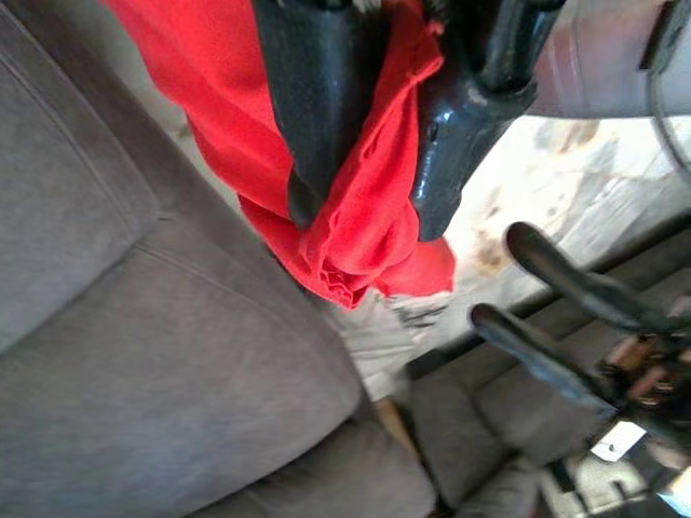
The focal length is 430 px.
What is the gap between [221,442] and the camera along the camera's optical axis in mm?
570

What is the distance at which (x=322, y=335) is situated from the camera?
693 millimetres

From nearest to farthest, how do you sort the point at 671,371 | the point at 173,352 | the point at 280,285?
the point at 671,371 → the point at 173,352 → the point at 280,285

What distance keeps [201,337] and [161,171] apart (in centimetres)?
18.2

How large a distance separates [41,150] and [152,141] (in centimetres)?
11.6

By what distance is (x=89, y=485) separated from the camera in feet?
1.688

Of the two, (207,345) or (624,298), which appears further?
(207,345)

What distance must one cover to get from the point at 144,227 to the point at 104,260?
1.77 inches

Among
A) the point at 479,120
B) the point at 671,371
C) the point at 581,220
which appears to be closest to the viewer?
the point at 479,120

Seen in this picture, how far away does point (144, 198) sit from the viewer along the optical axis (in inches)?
15.32

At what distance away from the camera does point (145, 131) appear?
0.407 metres

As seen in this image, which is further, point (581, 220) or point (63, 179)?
point (581, 220)

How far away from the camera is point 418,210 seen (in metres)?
0.069

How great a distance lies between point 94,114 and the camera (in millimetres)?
343

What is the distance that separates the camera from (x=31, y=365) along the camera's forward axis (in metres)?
0.393

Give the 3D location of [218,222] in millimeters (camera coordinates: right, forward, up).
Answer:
(-150, 494, 39)

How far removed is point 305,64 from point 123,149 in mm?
372

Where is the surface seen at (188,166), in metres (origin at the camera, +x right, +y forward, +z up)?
(-0.179, 0.476, 0.100)

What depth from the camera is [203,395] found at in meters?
0.504

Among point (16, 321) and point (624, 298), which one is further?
point (16, 321)

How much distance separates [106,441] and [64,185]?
30.8 cm

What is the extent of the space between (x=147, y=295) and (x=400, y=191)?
41.3 centimetres

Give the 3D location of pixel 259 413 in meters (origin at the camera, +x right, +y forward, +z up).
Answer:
(-0.121, 0.578, -0.214)
